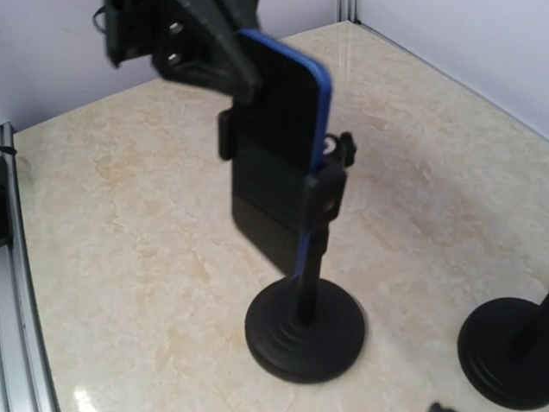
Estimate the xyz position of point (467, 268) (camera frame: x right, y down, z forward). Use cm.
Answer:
(20.8, 6.7, 44.9)

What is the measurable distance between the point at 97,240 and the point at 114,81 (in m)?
0.399

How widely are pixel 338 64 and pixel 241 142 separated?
0.564 m

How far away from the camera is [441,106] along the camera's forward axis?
0.657m

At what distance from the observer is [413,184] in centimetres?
54.2

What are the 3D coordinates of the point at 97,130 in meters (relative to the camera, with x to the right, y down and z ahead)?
(-0.284, -0.121, 0.674)

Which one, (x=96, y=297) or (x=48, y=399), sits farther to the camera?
(x=96, y=297)

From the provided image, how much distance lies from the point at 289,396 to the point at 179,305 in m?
0.148

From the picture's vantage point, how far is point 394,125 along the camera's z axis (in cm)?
63.0

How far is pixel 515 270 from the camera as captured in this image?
0.441 metres

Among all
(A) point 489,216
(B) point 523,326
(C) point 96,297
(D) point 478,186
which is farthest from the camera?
(D) point 478,186

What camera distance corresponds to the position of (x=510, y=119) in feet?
2.057

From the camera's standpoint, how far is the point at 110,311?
441 millimetres

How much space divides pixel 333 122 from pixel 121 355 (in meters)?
0.432

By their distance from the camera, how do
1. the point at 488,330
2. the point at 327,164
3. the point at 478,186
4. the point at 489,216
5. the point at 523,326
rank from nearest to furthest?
the point at 327,164 → the point at 523,326 → the point at 488,330 → the point at 489,216 → the point at 478,186

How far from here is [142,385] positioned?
0.383 m

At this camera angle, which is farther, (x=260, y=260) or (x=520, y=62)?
(x=520, y=62)

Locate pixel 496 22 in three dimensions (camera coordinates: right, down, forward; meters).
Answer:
(0.350, -0.288, 0.619)

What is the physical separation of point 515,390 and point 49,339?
1.492 feet

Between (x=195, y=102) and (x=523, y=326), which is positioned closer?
(x=523, y=326)

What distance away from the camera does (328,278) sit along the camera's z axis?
0.454m

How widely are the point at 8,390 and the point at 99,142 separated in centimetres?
39.4

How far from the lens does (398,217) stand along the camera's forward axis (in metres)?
0.507
